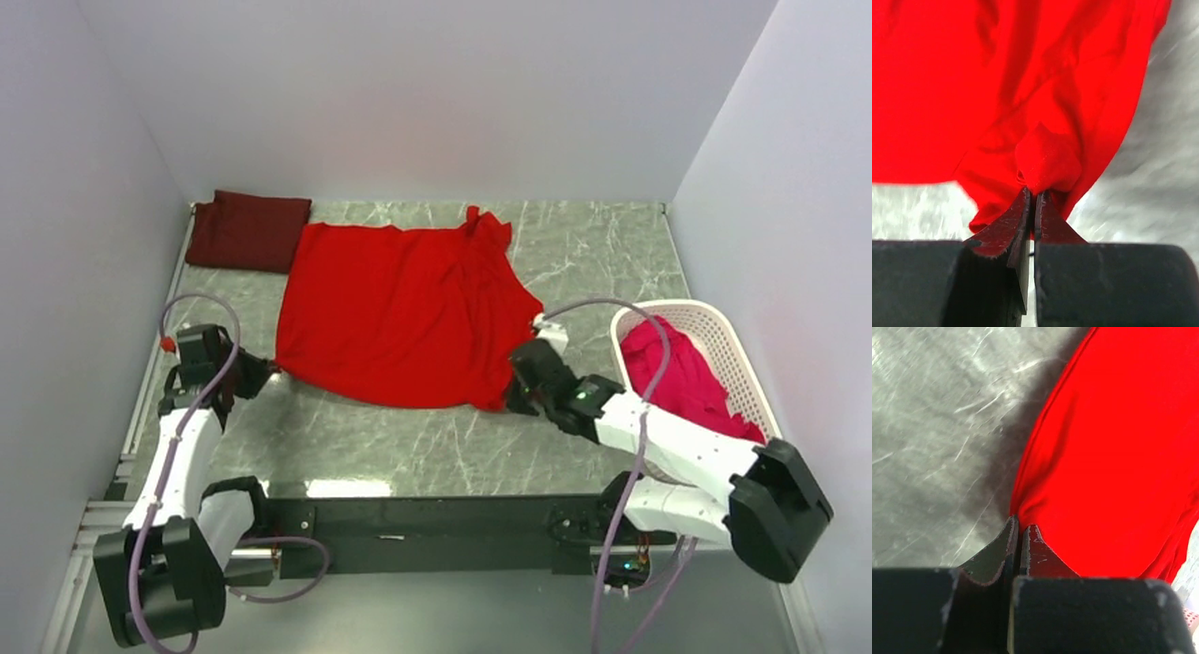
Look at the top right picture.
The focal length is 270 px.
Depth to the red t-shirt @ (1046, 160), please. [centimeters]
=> Around 13 centimeters.
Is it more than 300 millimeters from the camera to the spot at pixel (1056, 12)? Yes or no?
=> No.
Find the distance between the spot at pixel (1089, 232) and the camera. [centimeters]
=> Around 22 centimeters.
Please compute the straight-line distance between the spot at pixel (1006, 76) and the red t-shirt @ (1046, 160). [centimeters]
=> Around 11 centimeters.
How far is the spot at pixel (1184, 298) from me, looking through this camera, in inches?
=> Around 1 inch.
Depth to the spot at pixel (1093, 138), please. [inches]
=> Around 8 inches.
